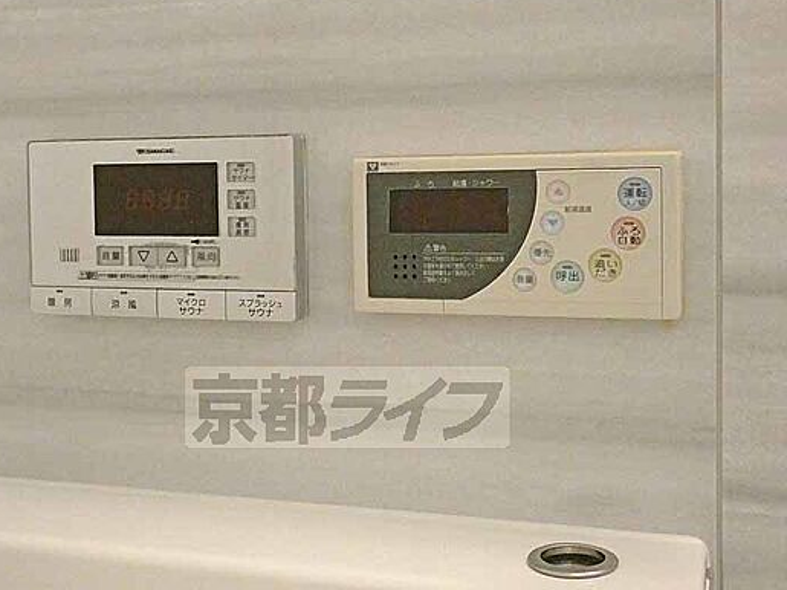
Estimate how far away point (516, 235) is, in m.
0.643
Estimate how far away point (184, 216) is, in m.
0.710
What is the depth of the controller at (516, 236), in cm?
65.4
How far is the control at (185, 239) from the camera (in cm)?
72.2
